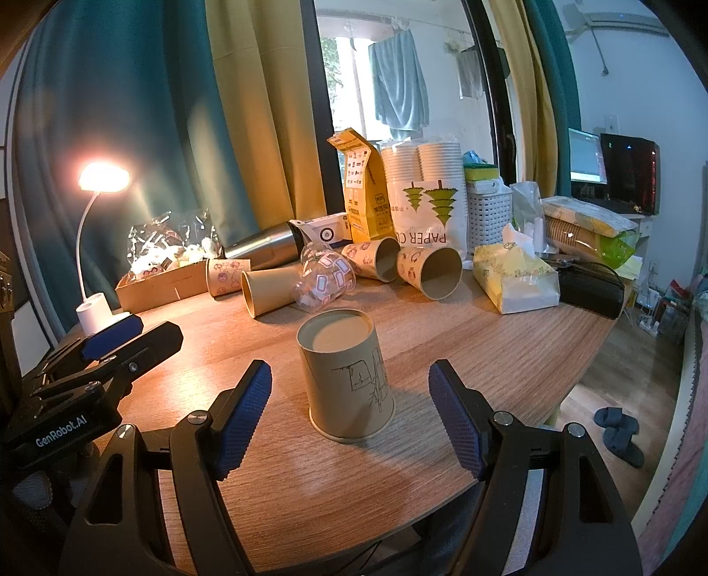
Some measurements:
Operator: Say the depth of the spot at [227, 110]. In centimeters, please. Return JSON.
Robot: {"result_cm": 42}
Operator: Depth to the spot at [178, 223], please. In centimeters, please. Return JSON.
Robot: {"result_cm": 51}
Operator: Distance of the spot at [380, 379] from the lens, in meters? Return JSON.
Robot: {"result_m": 0.18}
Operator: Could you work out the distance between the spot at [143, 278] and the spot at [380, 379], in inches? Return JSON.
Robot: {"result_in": 20}
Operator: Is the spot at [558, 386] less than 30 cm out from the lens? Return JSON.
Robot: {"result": true}
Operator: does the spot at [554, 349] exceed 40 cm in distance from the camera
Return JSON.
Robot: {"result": false}
